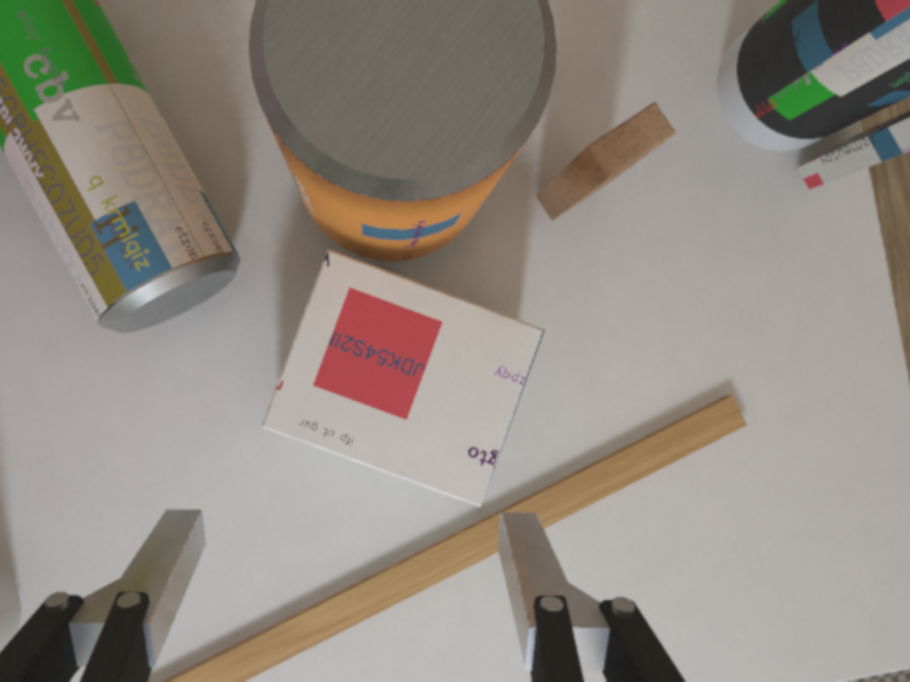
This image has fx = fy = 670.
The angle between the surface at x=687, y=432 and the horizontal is 0 degrees.
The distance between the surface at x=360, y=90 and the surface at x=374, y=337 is 3.4 inches.
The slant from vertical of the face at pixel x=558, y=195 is 0 degrees.
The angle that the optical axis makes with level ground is 83 degrees.
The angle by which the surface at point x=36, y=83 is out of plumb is 90 degrees.
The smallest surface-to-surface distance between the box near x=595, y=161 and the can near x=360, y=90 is 0.8 inches.
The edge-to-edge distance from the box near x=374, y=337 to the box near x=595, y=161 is 1.9 inches.
